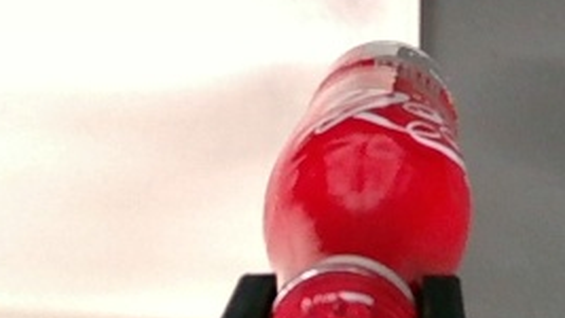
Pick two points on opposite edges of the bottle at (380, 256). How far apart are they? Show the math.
Actual size ≈ 4.1 cm
Edges: (270, 253), (460, 259)
Apparent size = √((460 - 270)² + (259 - 253)²) = 190 px
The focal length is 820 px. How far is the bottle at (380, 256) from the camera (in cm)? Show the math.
Depth = focal length · actual size / apparent size = 820 · 4.1 / 190 = 17.7 cm
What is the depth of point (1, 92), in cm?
43.6
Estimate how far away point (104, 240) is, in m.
0.443
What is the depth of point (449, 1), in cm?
41.7
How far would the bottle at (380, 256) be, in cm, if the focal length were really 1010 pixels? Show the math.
Depth = focal length · actual size / apparent size = 1010 · 4.1 / 190 = 21.8 cm
